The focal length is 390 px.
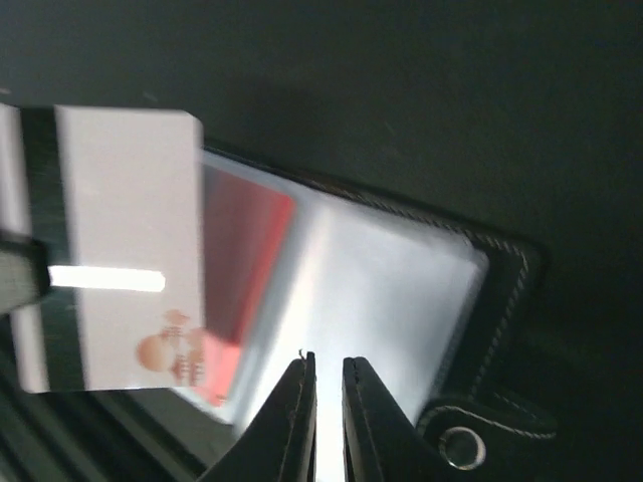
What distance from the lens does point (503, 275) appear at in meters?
0.12

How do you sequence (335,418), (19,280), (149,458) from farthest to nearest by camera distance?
(149,458) → (335,418) → (19,280)

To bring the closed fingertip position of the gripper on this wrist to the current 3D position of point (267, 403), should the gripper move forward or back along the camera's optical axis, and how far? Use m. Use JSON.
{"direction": "back", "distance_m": 0.024}

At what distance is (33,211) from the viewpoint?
0.11 meters

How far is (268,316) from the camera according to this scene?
0.464 feet

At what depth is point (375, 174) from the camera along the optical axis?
138 millimetres

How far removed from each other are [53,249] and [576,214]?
0.484ft

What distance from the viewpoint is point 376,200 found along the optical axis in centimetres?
13.6

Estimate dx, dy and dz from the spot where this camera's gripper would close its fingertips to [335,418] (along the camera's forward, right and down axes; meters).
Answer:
(0.034, 0.003, 0.025)

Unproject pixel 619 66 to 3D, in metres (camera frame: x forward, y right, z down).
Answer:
(0.106, 0.083, -0.048)

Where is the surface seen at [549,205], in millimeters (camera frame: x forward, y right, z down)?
(112, 66, -11)

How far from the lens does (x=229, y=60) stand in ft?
0.58

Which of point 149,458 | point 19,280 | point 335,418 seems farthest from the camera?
point 149,458

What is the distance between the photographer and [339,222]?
5.20 inches

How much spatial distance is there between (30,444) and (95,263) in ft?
0.60

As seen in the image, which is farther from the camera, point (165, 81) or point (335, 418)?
point (165, 81)

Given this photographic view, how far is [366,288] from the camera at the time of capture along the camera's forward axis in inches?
4.94

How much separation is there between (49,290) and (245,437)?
0.09 metres

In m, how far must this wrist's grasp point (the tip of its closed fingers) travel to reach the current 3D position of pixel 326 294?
0.04

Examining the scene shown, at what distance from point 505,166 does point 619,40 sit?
1.69 inches

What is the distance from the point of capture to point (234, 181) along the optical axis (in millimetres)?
153

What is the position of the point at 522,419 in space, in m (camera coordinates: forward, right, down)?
(0.110, 0.058, 0.050)

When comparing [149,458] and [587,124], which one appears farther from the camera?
[149,458]

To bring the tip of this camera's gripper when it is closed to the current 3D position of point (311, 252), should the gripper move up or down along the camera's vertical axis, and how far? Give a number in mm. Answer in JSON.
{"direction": "up", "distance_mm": 30}

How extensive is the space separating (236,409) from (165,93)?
152 millimetres

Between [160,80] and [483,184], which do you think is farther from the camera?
[160,80]

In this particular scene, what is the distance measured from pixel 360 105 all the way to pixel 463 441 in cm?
11.5
